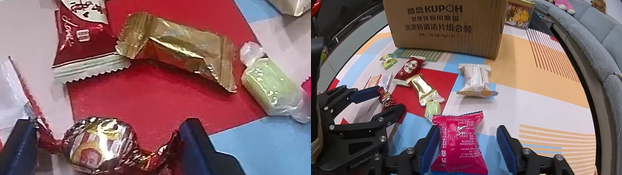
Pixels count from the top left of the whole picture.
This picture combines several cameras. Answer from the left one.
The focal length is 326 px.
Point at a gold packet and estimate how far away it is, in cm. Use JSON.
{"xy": [179, 49], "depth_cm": 13.4}
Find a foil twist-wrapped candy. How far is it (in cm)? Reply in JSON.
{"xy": [102, 147], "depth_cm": 10.6}
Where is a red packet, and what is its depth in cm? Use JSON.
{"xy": [81, 22], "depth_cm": 14.0}
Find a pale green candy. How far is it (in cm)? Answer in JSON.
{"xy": [269, 89], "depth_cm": 12.3}
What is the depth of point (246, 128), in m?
0.12
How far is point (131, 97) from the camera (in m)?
0.14
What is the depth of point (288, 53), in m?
0.14
